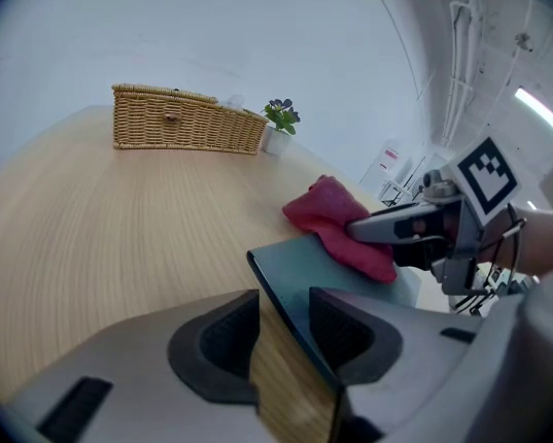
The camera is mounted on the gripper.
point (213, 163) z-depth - 25 cm
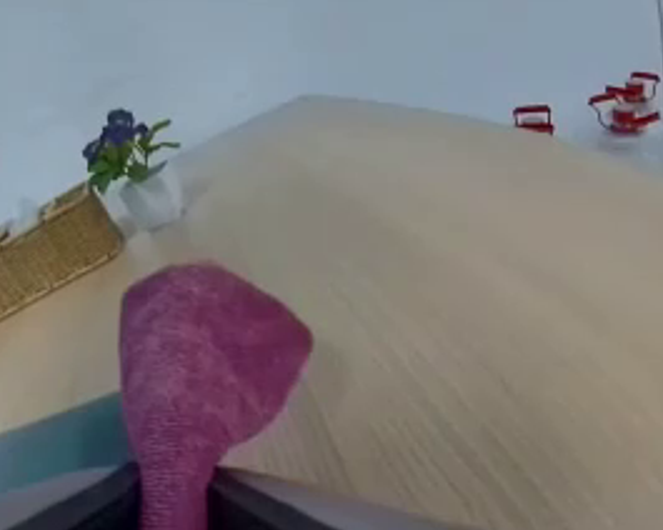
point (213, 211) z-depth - 45 cm
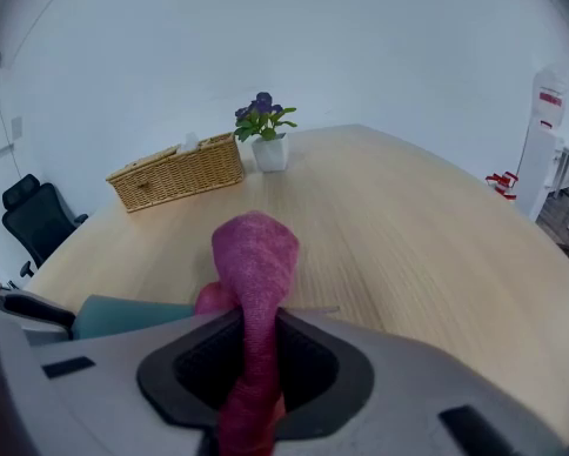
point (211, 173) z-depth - 33 cm
